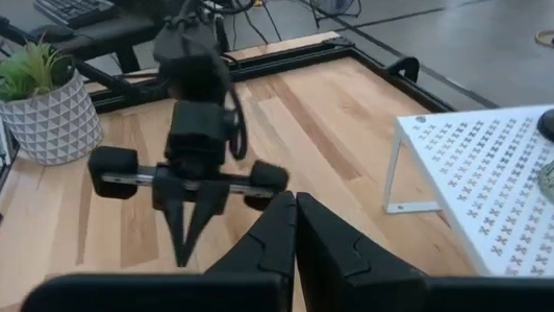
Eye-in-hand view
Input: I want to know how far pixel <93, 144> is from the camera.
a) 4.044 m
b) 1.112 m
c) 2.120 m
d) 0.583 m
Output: d
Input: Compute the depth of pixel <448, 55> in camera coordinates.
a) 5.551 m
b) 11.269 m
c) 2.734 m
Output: c
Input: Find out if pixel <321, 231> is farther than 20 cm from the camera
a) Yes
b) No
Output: b
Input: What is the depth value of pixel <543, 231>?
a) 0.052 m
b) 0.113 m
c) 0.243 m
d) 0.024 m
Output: c
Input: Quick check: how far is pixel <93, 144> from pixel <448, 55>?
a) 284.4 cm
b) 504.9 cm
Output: a
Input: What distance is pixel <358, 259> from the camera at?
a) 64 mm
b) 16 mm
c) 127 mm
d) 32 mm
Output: a
